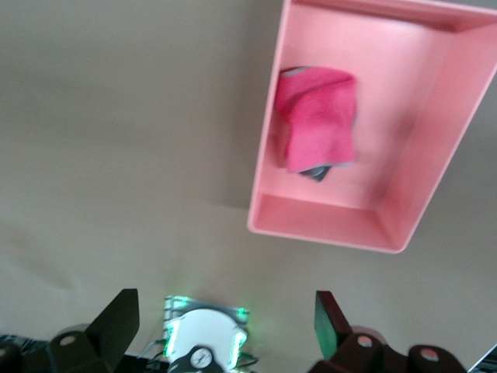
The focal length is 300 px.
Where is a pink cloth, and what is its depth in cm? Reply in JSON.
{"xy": [314, 101], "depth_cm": 41.5}
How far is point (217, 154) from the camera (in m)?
0.51
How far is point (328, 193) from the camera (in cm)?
52.6
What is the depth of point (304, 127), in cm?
41.7
